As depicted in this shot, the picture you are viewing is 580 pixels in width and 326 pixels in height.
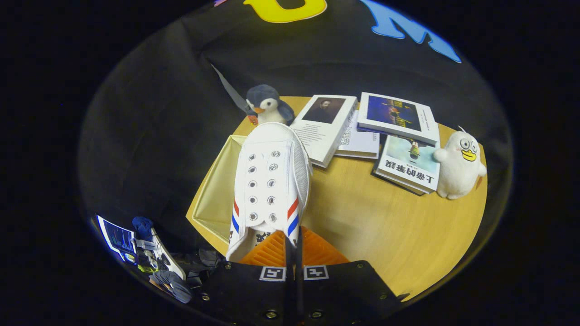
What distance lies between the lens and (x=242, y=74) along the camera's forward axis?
69.1 cm

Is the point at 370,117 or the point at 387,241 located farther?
the point at 370,117

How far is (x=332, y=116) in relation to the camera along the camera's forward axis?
0.405 meters

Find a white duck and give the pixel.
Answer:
(459, 165)

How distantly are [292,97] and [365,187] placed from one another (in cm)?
60.0

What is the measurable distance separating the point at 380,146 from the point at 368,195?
0.157 metres

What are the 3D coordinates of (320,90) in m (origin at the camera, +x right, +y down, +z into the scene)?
(0.123, -0.425, 0.602)

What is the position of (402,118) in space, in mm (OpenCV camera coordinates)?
(297, -159, 310)

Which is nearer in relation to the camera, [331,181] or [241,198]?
[241,198]

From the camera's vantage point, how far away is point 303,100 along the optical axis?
2.068 ft

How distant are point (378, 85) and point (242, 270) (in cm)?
66.8

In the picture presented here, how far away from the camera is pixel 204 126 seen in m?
0.881

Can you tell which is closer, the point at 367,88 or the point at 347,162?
the point at 347,162

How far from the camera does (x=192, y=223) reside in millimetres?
501

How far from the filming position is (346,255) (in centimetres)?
29.9

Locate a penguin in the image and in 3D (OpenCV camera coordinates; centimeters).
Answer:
(267, 105), at (-7.8, -21.1, 39.0)

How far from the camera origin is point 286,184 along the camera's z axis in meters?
0.133

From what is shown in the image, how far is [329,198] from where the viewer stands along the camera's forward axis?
1.268 ft

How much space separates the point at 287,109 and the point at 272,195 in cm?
40.8
